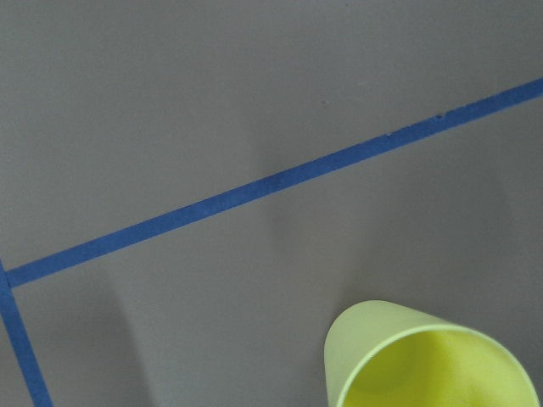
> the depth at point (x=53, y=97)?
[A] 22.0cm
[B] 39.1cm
A
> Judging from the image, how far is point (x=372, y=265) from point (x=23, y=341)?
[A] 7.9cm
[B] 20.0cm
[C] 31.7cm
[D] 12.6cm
B
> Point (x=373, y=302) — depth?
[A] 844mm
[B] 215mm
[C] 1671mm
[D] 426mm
B
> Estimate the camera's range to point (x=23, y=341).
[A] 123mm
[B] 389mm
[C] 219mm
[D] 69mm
C
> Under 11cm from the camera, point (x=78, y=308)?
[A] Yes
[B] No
B
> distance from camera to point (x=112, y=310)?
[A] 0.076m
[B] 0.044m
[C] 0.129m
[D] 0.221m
D
